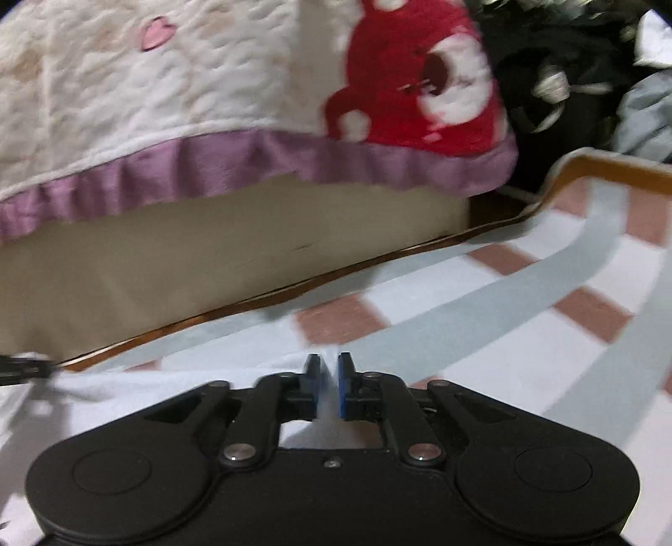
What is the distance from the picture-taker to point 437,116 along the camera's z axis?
0.928ft

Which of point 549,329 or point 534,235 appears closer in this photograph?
point 549,329

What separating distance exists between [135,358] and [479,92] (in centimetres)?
46.7

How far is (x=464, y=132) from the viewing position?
29.3 cm

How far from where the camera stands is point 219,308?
1.044ft

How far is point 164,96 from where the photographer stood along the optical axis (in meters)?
0.186

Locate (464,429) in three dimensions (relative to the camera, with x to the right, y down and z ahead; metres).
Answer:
(0.031, 0.032, 0.062)

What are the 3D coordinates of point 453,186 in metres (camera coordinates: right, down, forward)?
(0.140, -0.117, 0.326)

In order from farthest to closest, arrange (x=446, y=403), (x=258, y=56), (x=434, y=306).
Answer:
(x=434, y=306)
(x=258, y=56)
(x=446, y=403)

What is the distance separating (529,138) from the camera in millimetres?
355

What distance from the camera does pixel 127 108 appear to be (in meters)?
0.184

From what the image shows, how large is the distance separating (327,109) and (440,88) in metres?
0.128

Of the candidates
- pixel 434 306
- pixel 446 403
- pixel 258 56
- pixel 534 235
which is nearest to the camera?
pixel 446 403

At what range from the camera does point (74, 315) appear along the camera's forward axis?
0.827 ft

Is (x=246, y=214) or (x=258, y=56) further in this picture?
(x=246, y=214)

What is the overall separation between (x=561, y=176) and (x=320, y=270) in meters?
0.353

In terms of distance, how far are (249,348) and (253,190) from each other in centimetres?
14.5

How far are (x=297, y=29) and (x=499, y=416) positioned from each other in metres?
0.310

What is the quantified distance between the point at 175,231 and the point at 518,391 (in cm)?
31.1

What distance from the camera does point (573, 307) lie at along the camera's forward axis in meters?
0.217

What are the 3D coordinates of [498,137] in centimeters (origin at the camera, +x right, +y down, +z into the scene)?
(20.0, -18.1, 30.5)

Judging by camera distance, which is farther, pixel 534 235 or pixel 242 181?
pixel 534 235

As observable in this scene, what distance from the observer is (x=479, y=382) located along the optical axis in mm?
182
